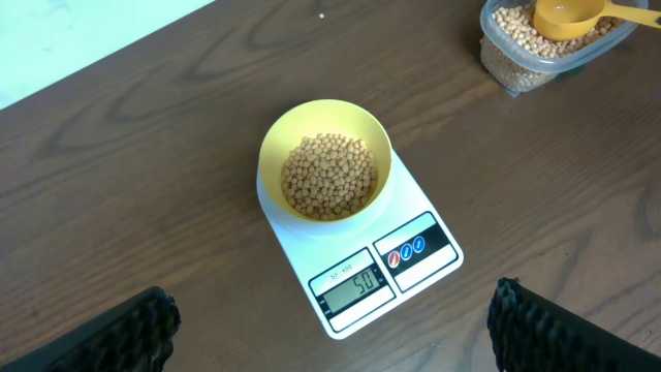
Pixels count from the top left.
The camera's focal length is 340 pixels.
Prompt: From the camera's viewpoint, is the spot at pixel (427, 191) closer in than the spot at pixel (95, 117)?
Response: Yes

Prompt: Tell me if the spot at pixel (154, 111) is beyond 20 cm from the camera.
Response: Yes

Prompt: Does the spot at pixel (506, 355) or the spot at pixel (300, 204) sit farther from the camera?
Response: The spot at pixel (300, 204)

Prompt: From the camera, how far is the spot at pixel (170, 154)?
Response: 40.8 cm

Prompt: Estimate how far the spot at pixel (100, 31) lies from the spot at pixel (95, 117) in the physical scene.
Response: 11.6 cm

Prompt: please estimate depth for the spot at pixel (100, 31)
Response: 44.2 cm

